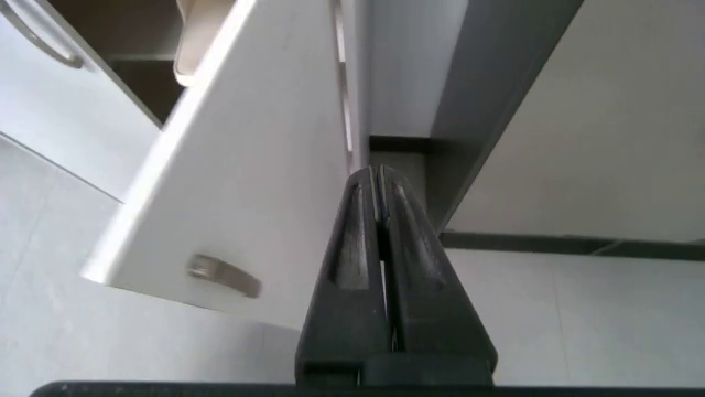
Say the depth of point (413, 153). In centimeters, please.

112.5cm

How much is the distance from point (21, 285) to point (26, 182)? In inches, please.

13.3in

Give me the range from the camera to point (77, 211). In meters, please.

1.128m

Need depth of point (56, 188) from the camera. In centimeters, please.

116.1cm

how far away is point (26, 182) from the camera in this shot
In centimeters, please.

116.9cm

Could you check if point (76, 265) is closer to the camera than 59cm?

no

